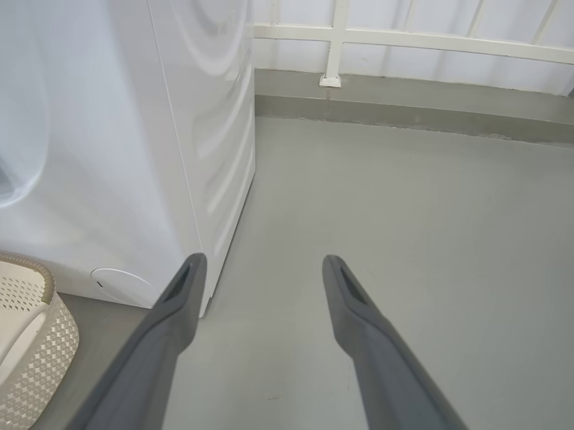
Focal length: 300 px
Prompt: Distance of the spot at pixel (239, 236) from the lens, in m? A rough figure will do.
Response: 0.58 m.

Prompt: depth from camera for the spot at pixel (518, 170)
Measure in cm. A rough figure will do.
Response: 78 cm.

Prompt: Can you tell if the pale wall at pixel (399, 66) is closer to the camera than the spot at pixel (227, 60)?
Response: Nope.

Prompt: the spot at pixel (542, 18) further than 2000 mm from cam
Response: Nope.

